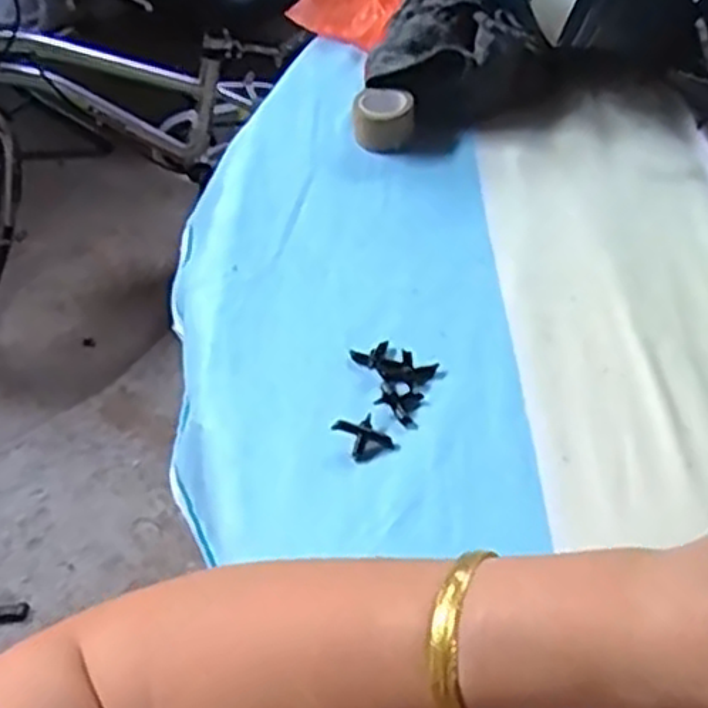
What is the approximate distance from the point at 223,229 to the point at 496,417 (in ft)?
0.67

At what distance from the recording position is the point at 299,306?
469 millimetres

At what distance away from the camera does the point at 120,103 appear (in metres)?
1.58

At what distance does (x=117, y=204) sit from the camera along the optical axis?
2.04 meters

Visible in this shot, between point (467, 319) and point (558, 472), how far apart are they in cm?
10.4

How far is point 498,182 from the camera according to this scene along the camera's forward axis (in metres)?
0.53

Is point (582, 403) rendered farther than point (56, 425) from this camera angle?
No

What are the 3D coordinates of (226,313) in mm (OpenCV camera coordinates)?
(-65, -21, 469)

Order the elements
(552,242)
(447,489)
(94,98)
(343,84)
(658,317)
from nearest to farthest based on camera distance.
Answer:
(447,489) → (658,317) → (552,242) → (343,84) → (94,98)

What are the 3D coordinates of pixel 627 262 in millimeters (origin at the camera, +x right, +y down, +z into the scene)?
(143, -48, 465)

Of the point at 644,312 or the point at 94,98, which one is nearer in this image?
the point at 644,312

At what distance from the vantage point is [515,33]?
1.801 ft

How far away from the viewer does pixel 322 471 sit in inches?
15.54

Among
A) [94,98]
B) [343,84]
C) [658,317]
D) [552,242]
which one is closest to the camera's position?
[658,317]

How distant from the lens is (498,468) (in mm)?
386

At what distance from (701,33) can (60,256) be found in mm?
1635

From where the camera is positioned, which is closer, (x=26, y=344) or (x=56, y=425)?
(x=56, y=425)

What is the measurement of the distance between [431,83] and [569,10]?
3.74 inches

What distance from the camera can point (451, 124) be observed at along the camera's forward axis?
1.822 feet

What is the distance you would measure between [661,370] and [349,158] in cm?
24.0

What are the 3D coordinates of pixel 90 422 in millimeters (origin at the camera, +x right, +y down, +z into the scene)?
(-450, 118, 1576)

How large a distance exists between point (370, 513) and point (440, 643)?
0.13m

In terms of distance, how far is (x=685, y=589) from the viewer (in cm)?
21.6
